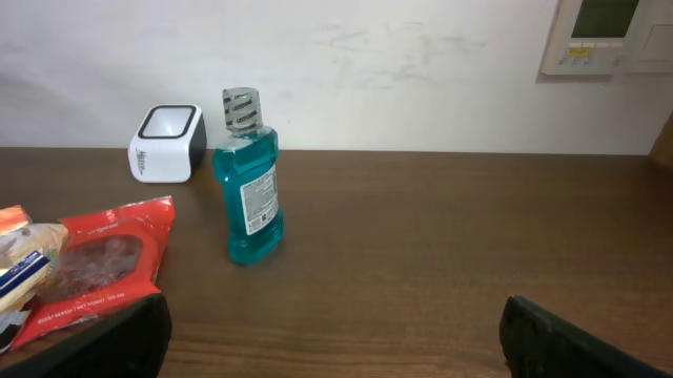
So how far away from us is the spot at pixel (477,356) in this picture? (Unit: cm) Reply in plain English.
About 26.8 centimetres.

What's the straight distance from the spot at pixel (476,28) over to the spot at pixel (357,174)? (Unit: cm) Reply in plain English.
approx 29.1 centimetres

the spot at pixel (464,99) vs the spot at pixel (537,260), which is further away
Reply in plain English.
Probably the spot at pixel (464,99).

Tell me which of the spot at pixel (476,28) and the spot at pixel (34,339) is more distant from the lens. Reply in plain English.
Farther: the spot at pixel (476,28)

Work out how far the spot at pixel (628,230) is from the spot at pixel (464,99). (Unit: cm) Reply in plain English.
Somewhere around 29.7 centimetres.

